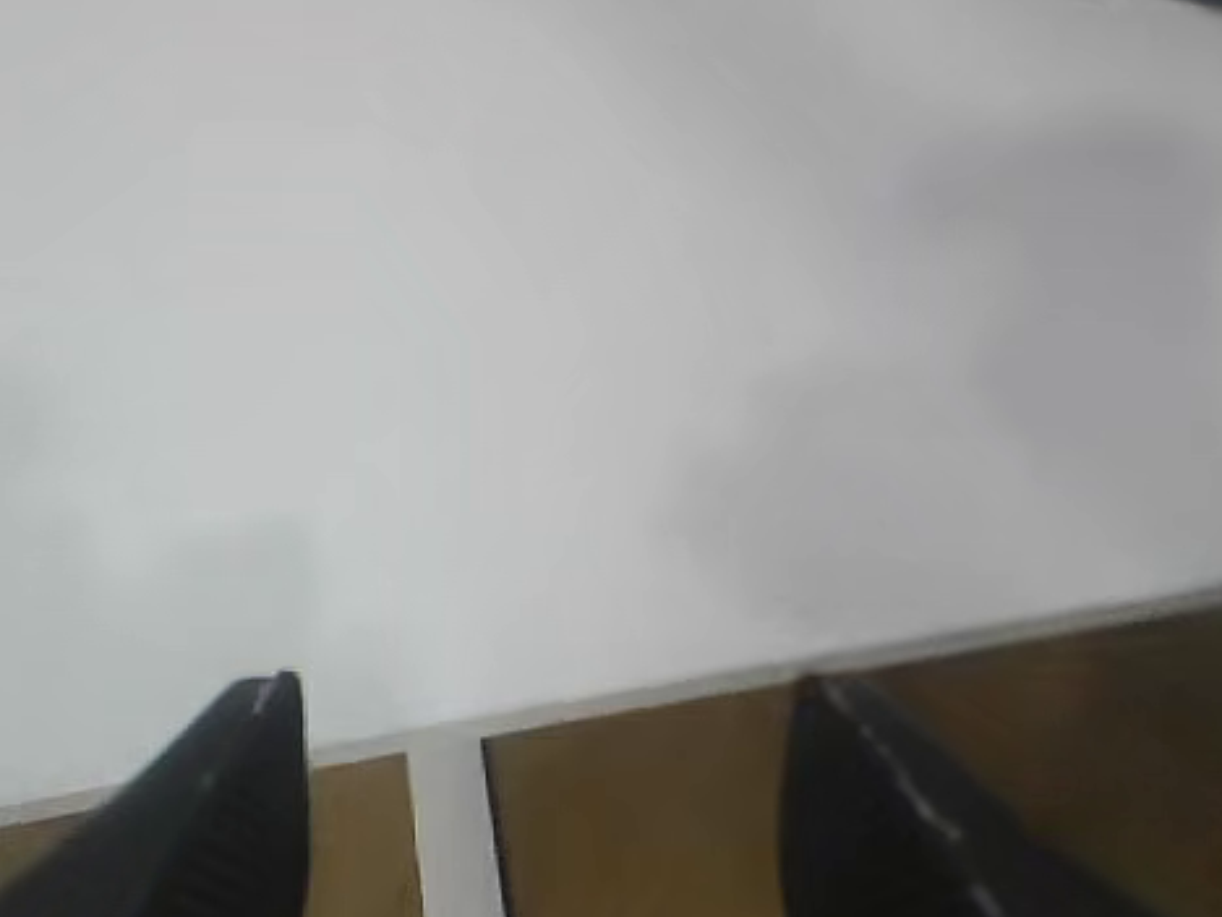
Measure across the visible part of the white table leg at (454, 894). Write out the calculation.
Real span ≈ 6.1 cm
Opposite edges: (424, 898), (502, 889)
Apparent span = √((502 − 424)² + (898 − 889)²) = 79 px
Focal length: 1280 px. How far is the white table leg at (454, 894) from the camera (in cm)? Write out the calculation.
Depth = focal length × real span ÷ apparent span = 1280 × 6.1 ÷ 79 = 98.8 cm
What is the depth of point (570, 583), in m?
0.331
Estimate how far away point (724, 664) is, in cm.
32.1
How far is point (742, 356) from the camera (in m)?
0.356
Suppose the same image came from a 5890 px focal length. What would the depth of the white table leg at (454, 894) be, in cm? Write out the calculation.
Depth = focal length × real span ÷ apparent span = 5890 × 6.1 ÷ 79 = 454.8 cm
